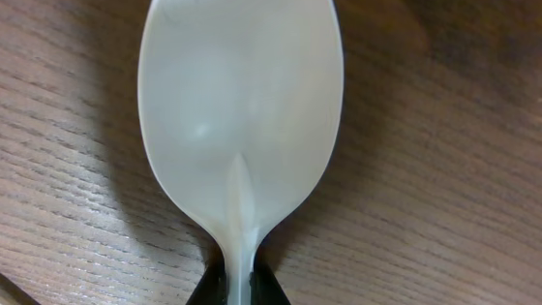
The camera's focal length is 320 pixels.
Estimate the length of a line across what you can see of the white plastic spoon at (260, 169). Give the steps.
True span ≈ 4.0 cm
Edges: (152, 169), (324, 169)
Span in the image = 324 - 152 = 172 px
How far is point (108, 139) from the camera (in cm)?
7.3
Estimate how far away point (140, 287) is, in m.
0.097
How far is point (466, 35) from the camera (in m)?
0.063
